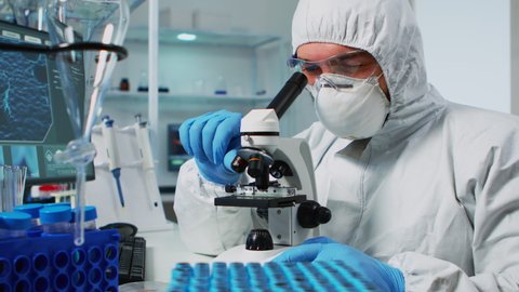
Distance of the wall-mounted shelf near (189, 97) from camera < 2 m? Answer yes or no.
no
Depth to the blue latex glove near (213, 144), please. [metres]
1.44
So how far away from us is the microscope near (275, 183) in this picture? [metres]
1.35
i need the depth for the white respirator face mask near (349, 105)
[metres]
1.47
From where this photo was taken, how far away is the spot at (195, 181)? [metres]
1.58
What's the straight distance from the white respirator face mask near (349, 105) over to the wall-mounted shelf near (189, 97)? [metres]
2.46
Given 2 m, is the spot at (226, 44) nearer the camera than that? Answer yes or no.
no
